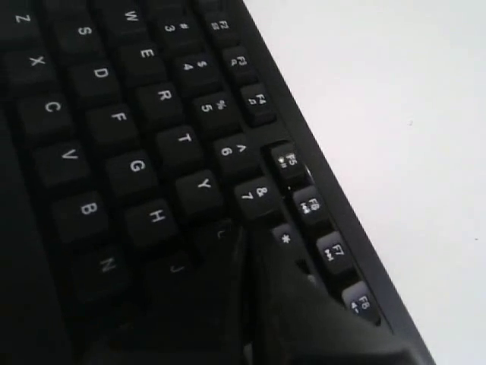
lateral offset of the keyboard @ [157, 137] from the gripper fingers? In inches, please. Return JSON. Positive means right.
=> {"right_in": -1.2}
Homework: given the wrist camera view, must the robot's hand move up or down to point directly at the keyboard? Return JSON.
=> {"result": "up"}
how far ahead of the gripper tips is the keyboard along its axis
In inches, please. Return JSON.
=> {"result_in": 1.1}
